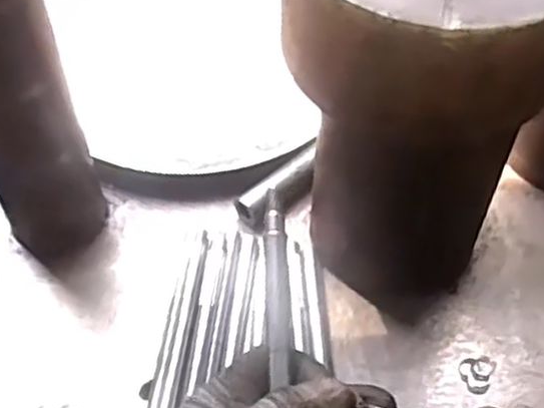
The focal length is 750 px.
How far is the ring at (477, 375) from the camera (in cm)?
46.8
